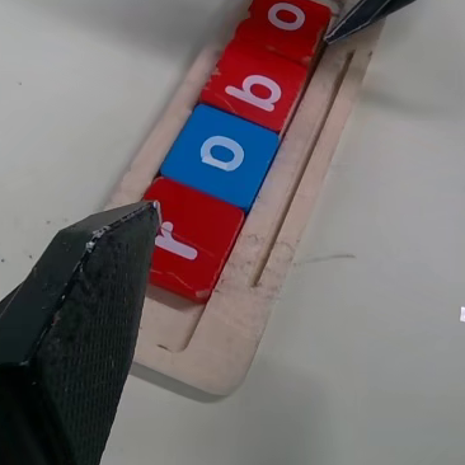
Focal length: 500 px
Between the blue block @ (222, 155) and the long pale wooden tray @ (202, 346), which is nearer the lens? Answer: long pale wooden tray
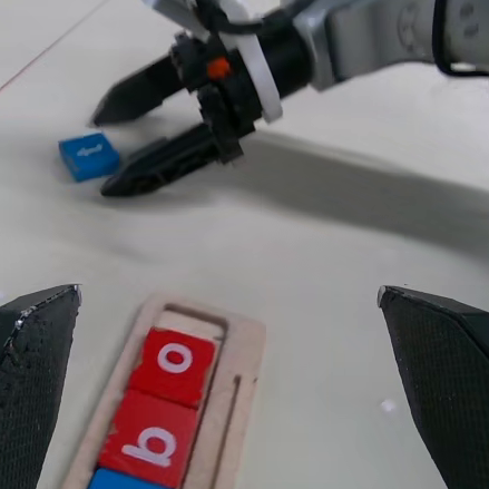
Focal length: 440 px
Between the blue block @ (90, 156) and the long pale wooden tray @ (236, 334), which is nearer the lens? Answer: long pale wooden tray
